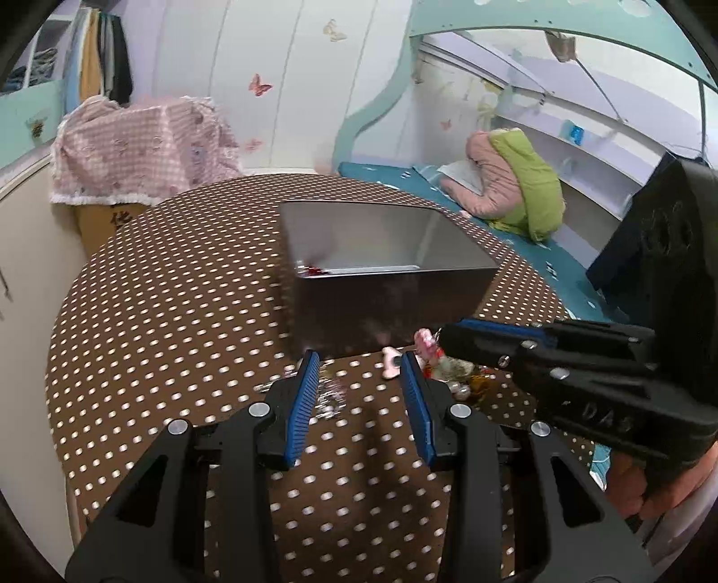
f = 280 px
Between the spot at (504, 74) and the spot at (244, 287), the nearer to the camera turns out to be the spot at (244, 287).
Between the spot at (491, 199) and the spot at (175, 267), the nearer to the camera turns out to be the spot at (175, 267).
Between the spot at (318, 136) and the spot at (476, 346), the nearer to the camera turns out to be the spot at (476, 346).
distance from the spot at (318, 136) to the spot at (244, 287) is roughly 150 centimetres
